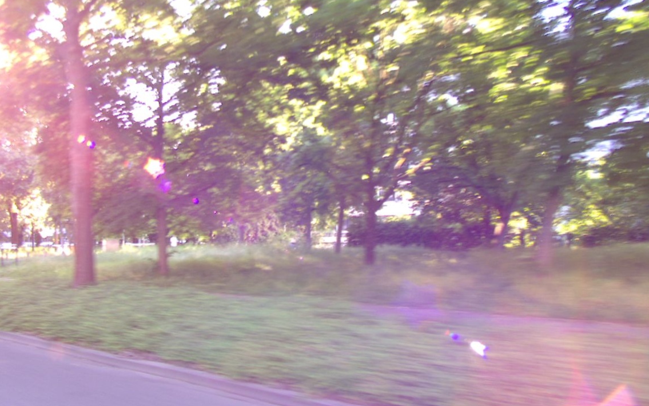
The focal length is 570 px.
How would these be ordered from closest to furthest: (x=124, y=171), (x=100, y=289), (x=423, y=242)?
(x=100, y=289), (x=124, y=171), (x=423, y=242)

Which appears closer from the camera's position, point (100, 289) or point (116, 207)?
point (100, 289)

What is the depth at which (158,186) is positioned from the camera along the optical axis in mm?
17787

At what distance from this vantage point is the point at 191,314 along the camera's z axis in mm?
8158

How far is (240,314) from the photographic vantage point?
7.42 metres

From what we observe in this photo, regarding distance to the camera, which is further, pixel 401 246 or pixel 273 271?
pixel 401 246

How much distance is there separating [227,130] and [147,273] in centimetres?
571

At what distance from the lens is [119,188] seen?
18753 millimetres

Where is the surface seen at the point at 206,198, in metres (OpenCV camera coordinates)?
(-4.67, -0.18, 22.10)

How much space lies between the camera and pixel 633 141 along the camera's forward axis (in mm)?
9836

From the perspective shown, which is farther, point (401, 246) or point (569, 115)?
point (401, 246)

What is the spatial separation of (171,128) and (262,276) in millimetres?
6778

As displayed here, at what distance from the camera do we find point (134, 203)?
1750 centimetres

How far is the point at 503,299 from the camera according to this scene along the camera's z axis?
11.0m

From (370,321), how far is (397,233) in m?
31.6

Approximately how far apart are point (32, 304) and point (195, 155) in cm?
877

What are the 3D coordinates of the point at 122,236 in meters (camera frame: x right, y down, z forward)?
(-7.60, 1.20, 20.66)

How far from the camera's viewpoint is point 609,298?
973cm

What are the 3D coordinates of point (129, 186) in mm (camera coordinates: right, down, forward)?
(-6643, -544, 18849)

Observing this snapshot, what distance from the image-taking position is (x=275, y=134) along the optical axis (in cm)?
2414

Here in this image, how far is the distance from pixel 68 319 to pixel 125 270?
10080 mm

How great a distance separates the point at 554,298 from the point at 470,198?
1837cm

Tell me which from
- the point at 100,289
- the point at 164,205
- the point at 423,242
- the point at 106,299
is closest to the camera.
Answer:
the point at 106,299
